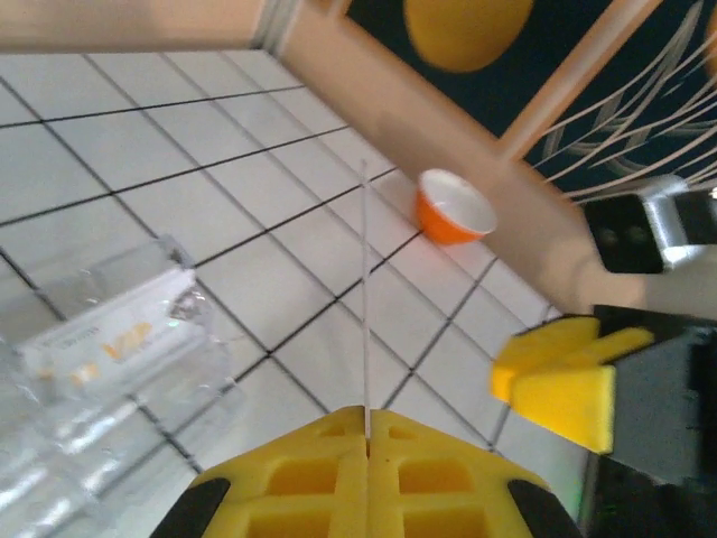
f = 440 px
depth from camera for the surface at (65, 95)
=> ~43.4cm
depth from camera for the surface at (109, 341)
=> ~22.5cm
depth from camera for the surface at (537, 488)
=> ~6.2cm
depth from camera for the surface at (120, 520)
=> ~24.5cm
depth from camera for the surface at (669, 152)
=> ~53.7cm
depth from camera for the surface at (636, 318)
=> ~20.1cm
